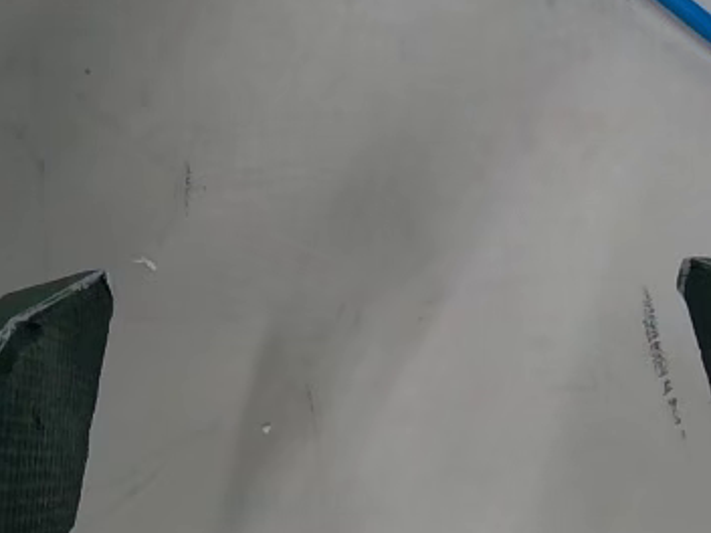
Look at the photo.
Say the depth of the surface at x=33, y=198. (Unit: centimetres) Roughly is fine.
Around 15cm.
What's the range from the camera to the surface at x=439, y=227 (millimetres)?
Around 164mm.
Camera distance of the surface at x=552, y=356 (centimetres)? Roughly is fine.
Around 16cm.
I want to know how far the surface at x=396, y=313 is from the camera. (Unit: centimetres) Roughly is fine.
Around 16cm.
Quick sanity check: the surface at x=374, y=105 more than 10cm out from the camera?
Yes.
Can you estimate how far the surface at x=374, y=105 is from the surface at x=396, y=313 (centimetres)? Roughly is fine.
Around 5cm.
